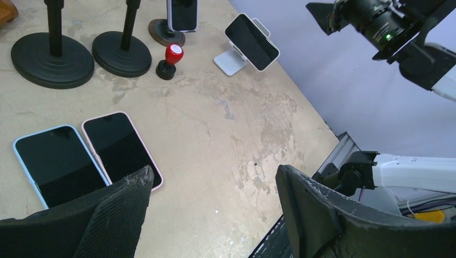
<question>Gust hitting the pink-cased phone on its outward-facing side: would it move right or left in the photo?</question>
<answer>right</answer>
<question>Measured horizontally, which side edge of the photo is a longer distance from the pink-cased phone: right or left?</question>
<answer>right</answer>
<question>Facing the same way as the lens, would the phone stand at (52, 60) be off to your left or right?</question>
<answer>left</answer>
